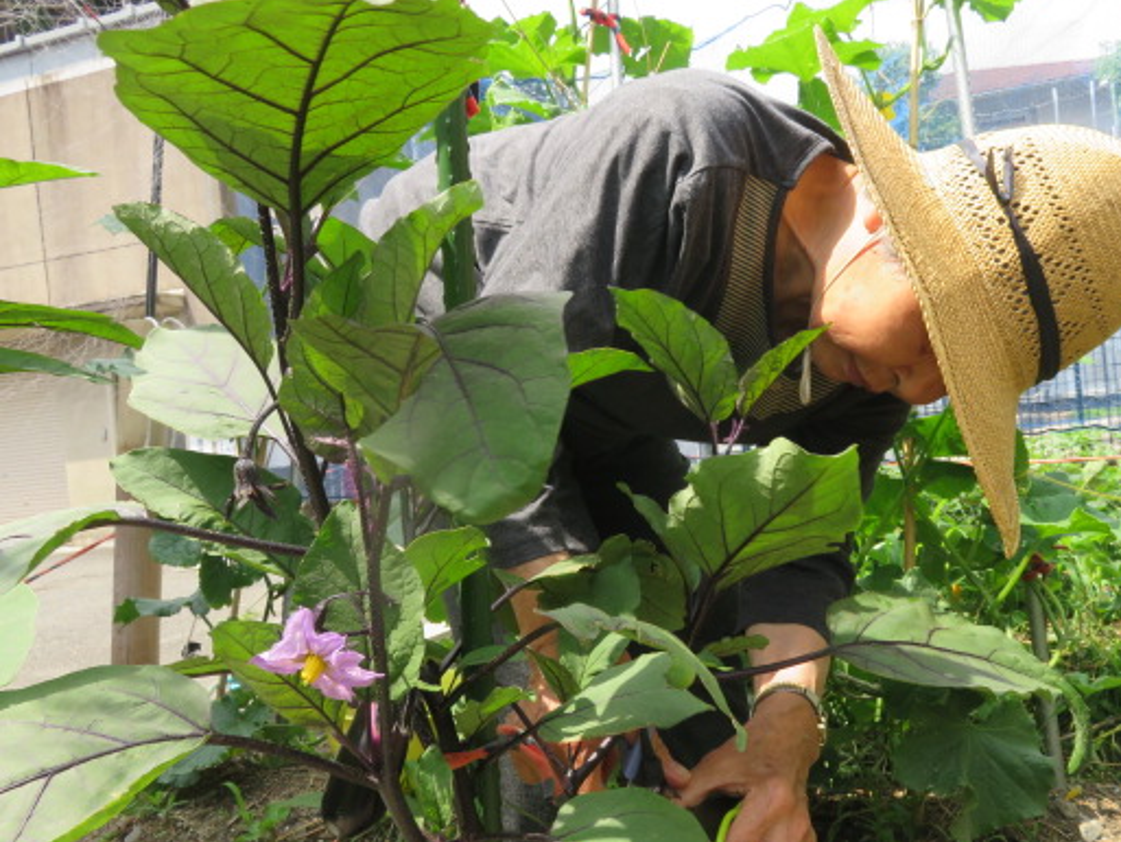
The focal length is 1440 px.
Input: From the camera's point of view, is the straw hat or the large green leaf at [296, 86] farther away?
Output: straw hat
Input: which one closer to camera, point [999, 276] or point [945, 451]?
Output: point [999, 276]
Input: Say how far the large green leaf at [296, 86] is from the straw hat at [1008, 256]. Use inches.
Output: 22.4
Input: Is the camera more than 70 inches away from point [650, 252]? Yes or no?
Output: No.
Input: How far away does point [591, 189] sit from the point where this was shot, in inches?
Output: 44.7
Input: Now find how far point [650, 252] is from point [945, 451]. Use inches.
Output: 20.2
